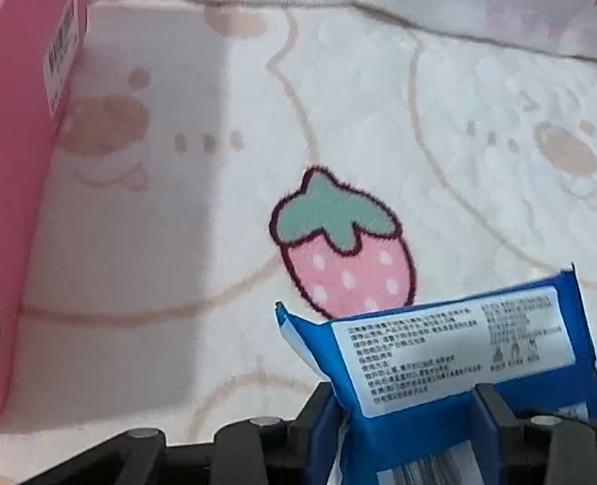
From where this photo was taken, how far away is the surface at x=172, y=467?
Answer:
In camera coordinates, the surface at x=172, y=467 has a depth of 3.7 inches.
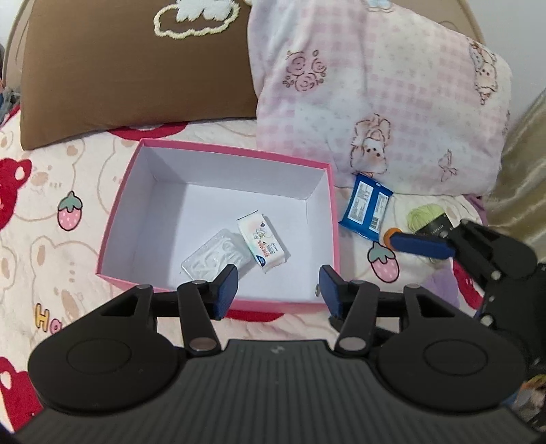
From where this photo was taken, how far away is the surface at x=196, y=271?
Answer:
In camera coordinates, the surface at x=196, y=271 has a depth of 13.0 inches.
